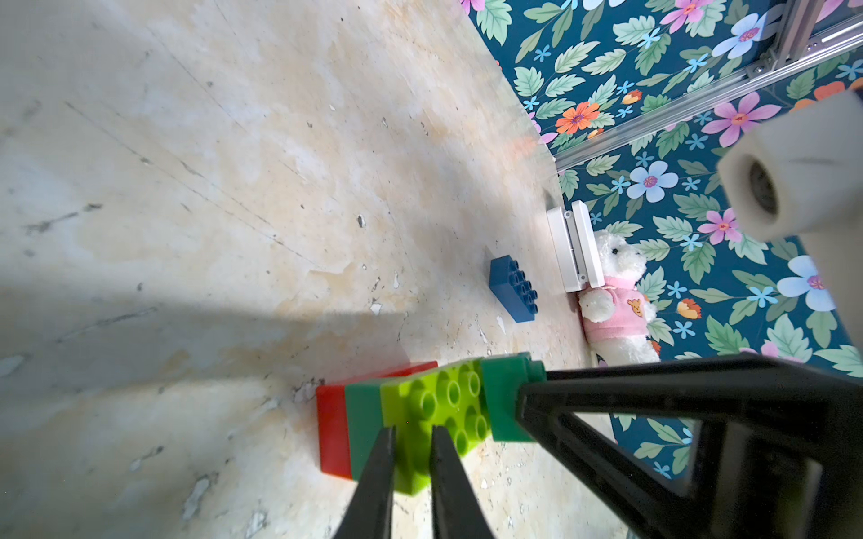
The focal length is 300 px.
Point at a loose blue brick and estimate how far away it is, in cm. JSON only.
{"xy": [511, 289], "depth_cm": 25.5}
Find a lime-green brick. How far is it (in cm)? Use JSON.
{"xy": [448, 401], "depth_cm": 9.7}
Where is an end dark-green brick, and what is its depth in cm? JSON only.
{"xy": [501, 401], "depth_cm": 11.7}
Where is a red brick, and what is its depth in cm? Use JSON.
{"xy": [334, 430], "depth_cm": 10.8}
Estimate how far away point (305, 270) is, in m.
0.127
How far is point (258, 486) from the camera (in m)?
0.097
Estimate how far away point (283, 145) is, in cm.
13.1
